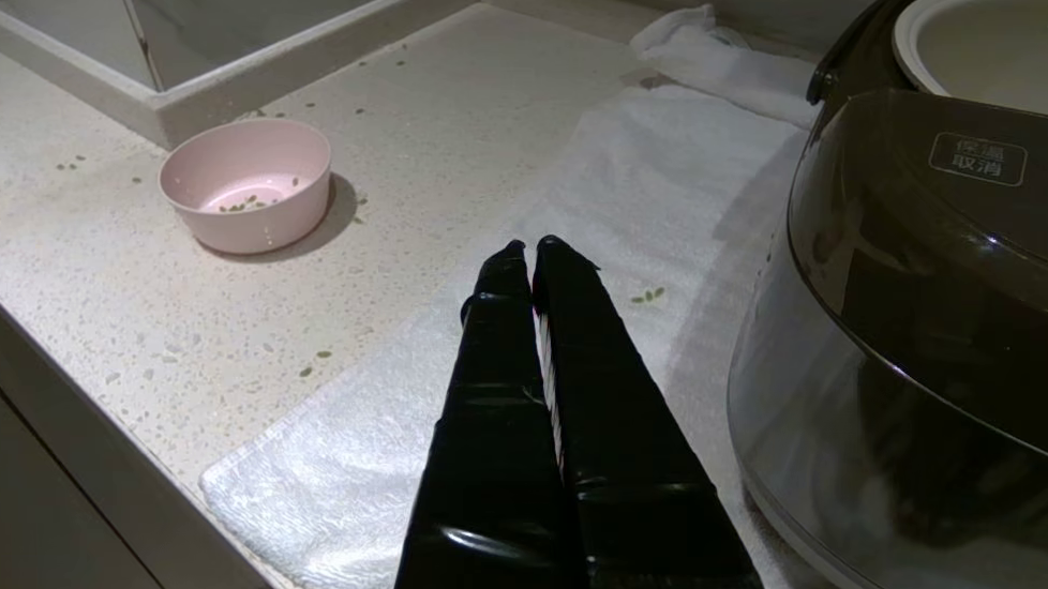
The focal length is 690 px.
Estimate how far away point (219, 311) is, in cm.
44.2
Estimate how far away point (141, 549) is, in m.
0.806
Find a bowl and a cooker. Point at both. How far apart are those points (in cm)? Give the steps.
Bowl: pixel (245, 183), depth ≈ 53.4 cm
Cooker: pixel (952, 357), depth ≈ 17.8 cm
Offset in the image plane ≈ 32.6 cm
Depth offset = 53.4 − 17.8 = 35.6 cm
Total distance = √(offset in the image plane² + depth offset²) = √(32.6² + 35.6²) = 48.3 cm
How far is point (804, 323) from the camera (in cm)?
22.1
